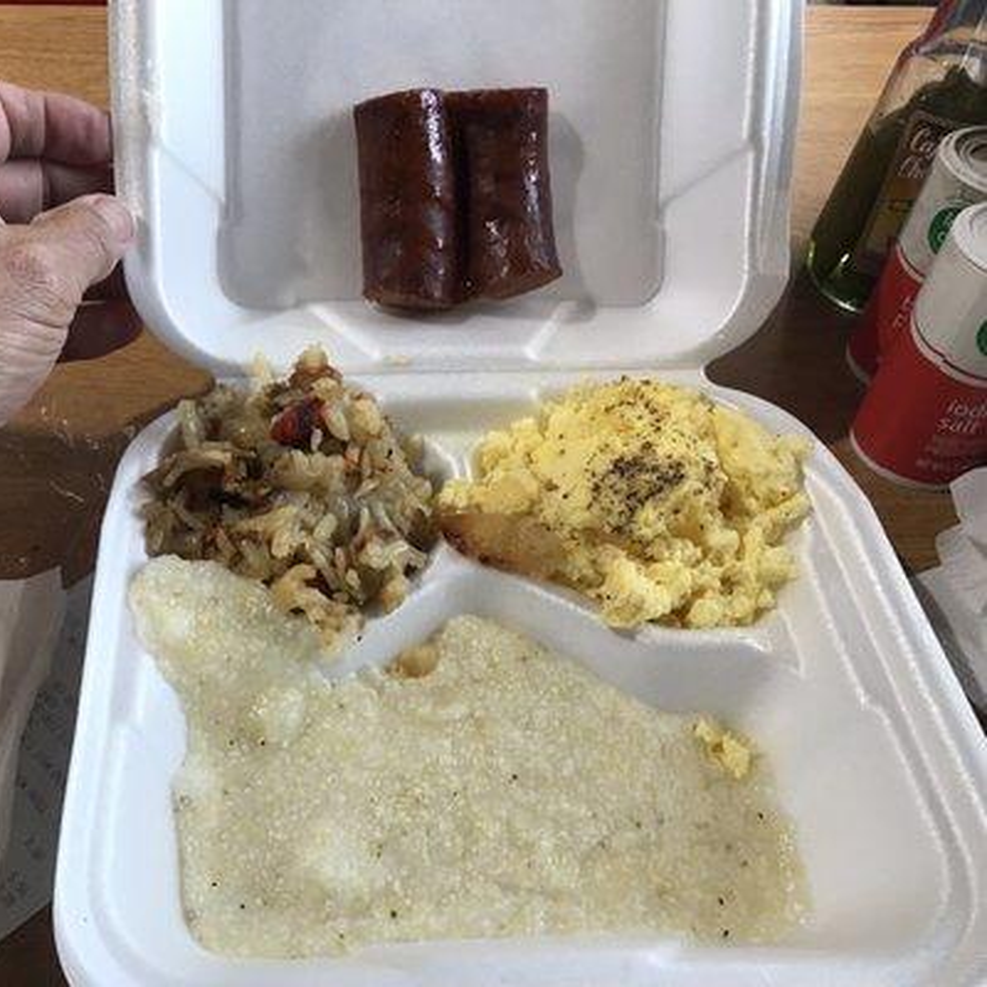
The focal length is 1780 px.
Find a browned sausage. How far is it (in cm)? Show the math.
Location: (408, 201)
Endpoints: (400, 92), (413, 307)
Size in the image = √((413 - 400)² + (307 - 92)²) = 215 px
True size ≈ 6.5 cm
Depth = focal length · true size / size in the image = 1780 · 6.5 / 215 = 53.8 cm
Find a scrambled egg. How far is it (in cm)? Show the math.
Location: (642, 502)
Endpoints: (450, 482), (790, 526)
Size in the image = √((790 - 450)² + (526 - 482)²) = 343 px
True size ≈ 9.5 cm
Depth = focal length · true size / size in the image = 1780 · 9.5 / 343 = 49.3 cm
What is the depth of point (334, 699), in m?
0.478
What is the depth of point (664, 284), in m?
0.553
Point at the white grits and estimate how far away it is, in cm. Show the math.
Location: (442, 790)
Endpoints: (191, 736), (798, 874)
Size in the image = √((798 - 191)² + (874 - 736)²) = 622 px
True size ≈ 16.2 cm
Depth = focal length · true size / size in the image = 1780 · 16.2 / 622 = 46.4 cm
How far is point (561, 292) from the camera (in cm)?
56.1
